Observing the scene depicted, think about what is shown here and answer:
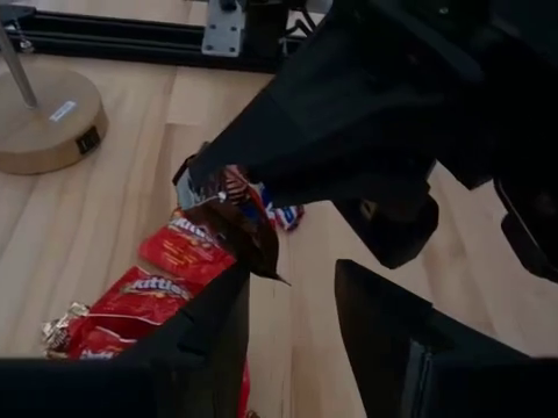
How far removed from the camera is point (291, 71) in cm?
12.3

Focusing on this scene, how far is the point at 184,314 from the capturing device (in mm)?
70

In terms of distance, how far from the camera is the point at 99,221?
0.349 meters

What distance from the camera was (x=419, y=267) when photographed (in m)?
0.376

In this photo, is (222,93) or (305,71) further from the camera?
(222,93)

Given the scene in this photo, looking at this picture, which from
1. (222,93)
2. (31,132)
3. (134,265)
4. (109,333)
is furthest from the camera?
(222,93)

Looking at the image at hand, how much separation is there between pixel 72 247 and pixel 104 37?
33.8 cm

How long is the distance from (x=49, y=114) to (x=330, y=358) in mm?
365

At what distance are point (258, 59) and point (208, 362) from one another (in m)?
0.513

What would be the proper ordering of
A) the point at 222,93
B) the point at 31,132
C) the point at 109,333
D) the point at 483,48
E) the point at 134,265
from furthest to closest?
the point at 222,93, the point at 31,132, the point at 134,265, the point at 109,333, the point at 483,48

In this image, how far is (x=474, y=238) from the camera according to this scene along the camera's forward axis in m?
0.410

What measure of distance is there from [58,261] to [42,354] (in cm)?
8.1

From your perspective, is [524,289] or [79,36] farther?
[79,36]

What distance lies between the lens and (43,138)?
0.357 meters

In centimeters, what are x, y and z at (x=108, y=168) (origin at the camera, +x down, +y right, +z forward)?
(-4.3, -18.1, 38.8)

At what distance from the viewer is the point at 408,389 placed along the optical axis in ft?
0.215

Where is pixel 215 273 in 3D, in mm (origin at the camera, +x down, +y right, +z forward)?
(56, -56, 326)

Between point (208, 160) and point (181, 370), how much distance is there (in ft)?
0.252

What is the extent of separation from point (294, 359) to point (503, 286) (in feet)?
0.737

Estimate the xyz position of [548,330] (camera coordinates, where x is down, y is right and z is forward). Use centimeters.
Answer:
(11.1, 24.6, 35.9)

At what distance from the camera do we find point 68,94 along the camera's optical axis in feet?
1.305

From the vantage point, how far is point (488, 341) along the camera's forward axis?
0.210 ft
